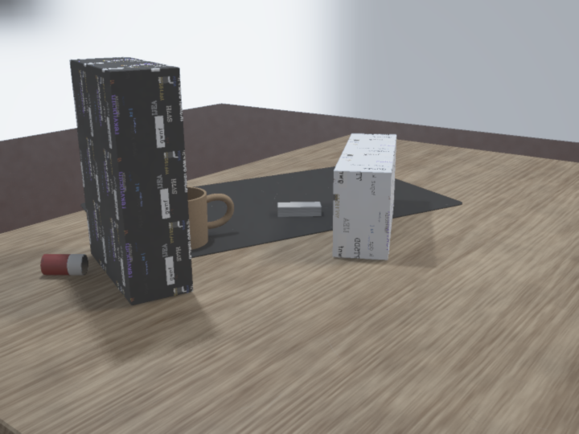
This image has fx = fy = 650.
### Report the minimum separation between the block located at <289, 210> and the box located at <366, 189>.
3.7 cm

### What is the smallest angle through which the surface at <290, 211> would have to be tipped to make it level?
89°

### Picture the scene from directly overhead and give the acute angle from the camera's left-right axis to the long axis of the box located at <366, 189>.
80°

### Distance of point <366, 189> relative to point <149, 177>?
27.2 cm

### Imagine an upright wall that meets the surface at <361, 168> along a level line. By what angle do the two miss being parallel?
88°

